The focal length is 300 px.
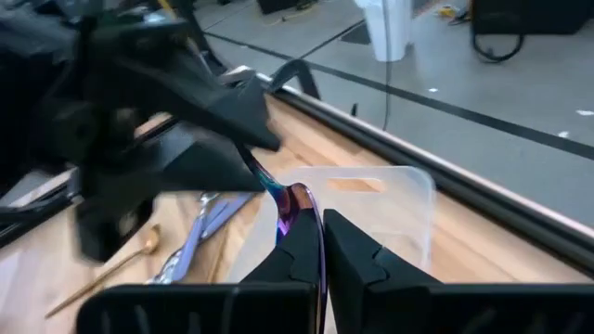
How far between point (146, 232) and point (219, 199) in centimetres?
12.0

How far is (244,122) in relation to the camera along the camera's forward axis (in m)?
0.138

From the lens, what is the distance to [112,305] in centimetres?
3.5

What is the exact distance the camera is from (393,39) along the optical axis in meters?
2.077

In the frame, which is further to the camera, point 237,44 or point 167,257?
point 237,44

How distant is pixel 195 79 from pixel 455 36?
248.5cm

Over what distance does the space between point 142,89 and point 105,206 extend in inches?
2.74

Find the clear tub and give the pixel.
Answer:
(372, 200)

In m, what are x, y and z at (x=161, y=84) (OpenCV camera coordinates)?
(-0.056, -0.035, 0.126)

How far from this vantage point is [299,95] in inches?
21.24

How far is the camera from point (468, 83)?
5.634ft

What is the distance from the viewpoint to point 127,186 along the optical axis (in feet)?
0.495

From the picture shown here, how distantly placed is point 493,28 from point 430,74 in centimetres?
43.3

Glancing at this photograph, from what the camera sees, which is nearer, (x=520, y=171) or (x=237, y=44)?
(x=520, y=171)

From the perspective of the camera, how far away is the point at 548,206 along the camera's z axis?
106.4cm

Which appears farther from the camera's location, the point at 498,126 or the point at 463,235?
the point at 498,126

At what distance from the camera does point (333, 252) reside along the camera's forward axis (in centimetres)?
8.8

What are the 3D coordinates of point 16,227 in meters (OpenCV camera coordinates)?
(-0.515, 0.110, 0.549)
